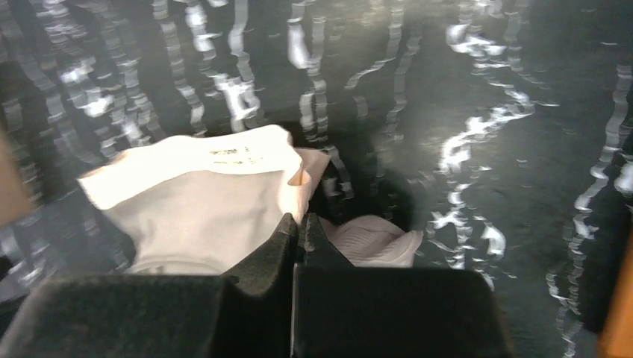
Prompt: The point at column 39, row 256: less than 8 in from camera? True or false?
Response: False

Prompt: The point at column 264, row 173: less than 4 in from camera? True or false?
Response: False

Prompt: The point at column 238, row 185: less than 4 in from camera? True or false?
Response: False

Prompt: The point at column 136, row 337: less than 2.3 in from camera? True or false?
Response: True

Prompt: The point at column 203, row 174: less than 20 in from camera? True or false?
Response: True

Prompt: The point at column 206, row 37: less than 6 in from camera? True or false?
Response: False

